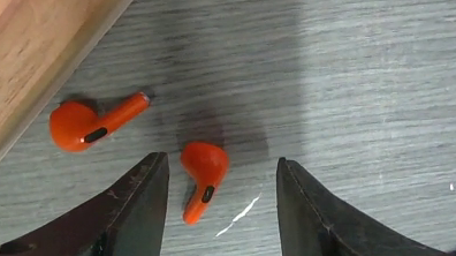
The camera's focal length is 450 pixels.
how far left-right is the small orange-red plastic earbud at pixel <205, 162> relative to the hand 0.5 cm left.
